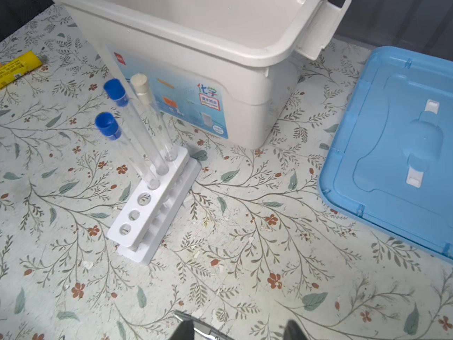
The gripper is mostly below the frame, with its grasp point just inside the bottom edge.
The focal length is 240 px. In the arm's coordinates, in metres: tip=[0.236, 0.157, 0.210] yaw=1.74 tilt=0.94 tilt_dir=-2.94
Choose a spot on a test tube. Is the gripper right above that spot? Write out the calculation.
Test tube: pixel (107, 123)
Where the gripper would land: (243, 328)
Offset right in the picture ≈ -0.107 m
Offset up in the picture ≈ 0.141 m
Picture right, in the arm's axes = (cos(yaw), sin(yaw)) = (cos(1.74), sin(1.74)) = (-0.168, 0.986)
Picture up, in the arm's axes = (-sin(yaw), cos(yaw)) = (-0.986, -0.168)
Move = offset right × picture right + offset up × picture up = -0.107 × (-0.168, 0.986) + 0.141 × (-0.986, -0.168) = (-0.121, -0.129) m
Target = tip + move = (0.236, 0.157) + (-0.121, -0.129) = (0.115, 0.028) m
Distance to move = √((-0.121)² + (-0.129)²) = 0.177 m
Lined up (within 0.02 m)? 0.177 ≥ 0.02, so no
